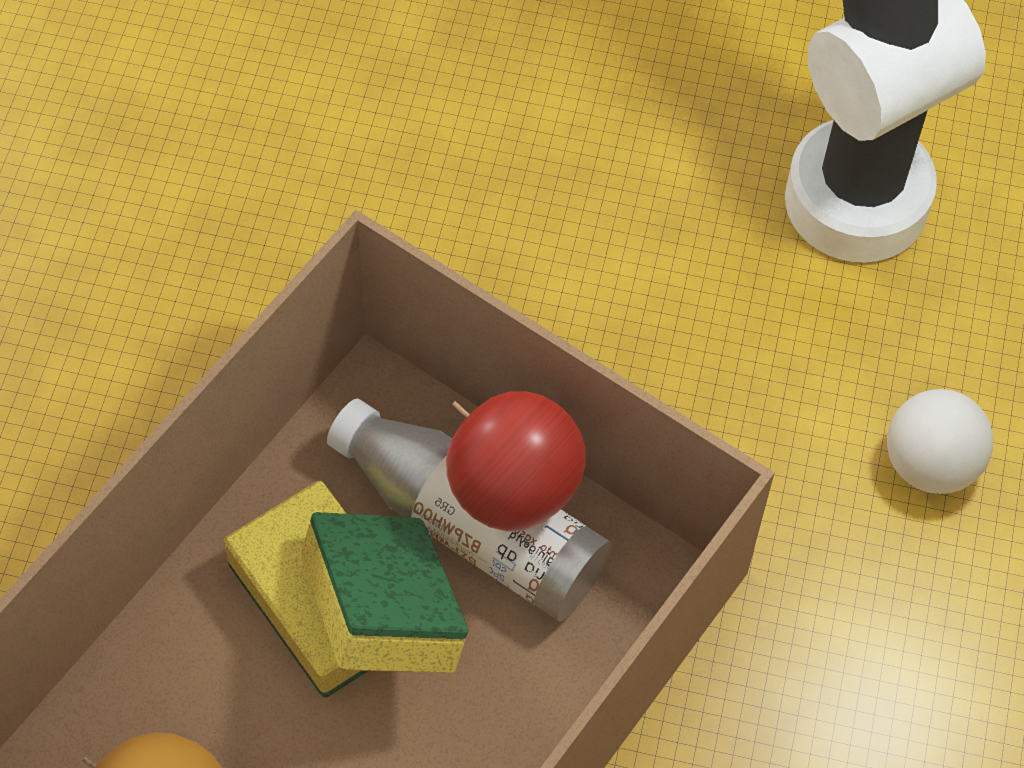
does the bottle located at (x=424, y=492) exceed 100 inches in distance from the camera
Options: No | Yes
No
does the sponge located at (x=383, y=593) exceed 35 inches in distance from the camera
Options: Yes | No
Yes
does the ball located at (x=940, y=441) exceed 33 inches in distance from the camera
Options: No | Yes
Yes
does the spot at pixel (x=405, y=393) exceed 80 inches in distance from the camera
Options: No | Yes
No
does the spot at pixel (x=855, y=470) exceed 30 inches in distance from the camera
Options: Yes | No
Yes
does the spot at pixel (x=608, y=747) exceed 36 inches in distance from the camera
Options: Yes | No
Yes
